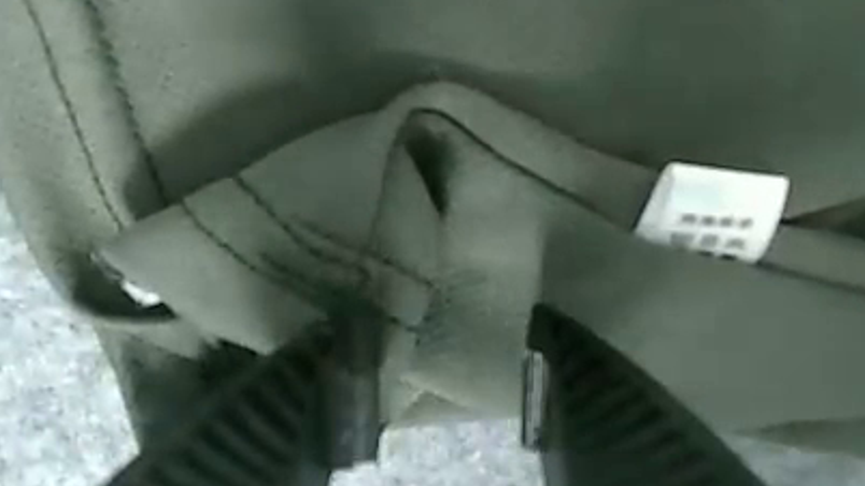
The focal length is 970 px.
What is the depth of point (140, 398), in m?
0.154
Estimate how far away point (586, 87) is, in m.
0.130
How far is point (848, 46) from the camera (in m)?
0.130
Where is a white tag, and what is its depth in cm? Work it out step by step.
Location: (719, 211)
Edge pixels: (650, 197), (779, 221)
Span in pixels = √((779 - 650)² + (221 - 197)²) = 131 px
Actual span ≈ 1.9 cm
Depth = focal length · actual span / span in pixels = 970 · 1.9 / 131 = 14.1 cm
